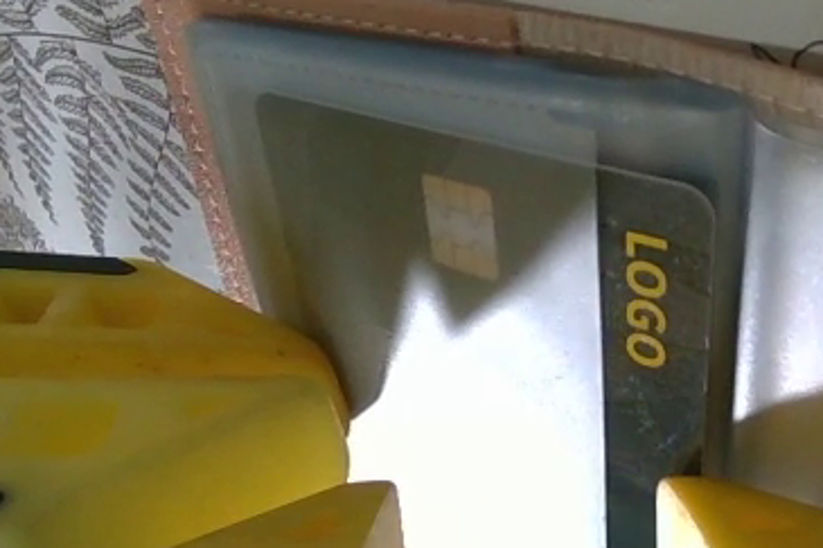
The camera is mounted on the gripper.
To be in line with the black credit card at 657,224, the fingertips should slide 1 cm to the right.
For the fingers to point right at the black credit card at 657,224, the wrist-cam view says move up.
